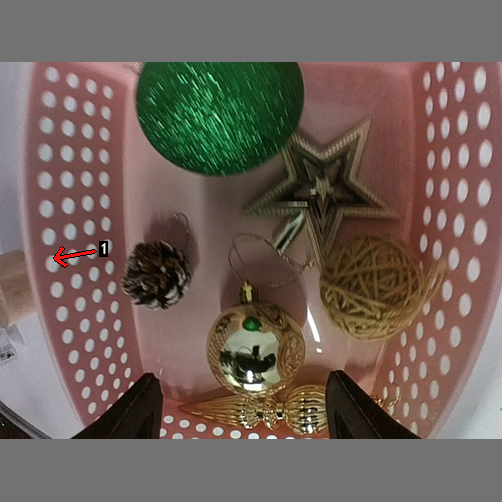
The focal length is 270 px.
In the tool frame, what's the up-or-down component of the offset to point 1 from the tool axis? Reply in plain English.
Should be 1.2 inches up.

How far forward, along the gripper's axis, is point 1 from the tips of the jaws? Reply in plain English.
Close to 1.9 inches.

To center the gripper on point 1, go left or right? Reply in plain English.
Easy: left.

